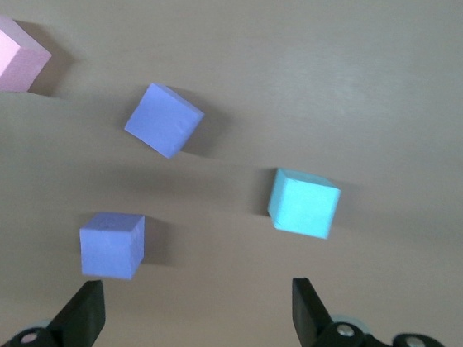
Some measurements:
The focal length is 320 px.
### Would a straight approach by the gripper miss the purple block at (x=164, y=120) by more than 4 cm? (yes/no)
yes

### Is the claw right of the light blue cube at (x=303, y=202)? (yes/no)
no

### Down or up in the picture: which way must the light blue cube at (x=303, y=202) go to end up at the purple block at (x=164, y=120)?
up

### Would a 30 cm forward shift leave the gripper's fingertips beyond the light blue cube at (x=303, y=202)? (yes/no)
yes

